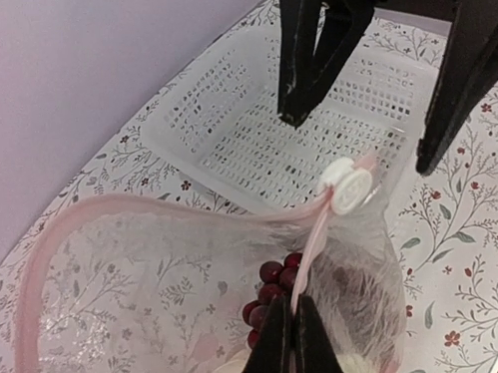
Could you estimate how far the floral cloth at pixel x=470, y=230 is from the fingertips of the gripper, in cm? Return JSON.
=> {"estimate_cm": 35.1}
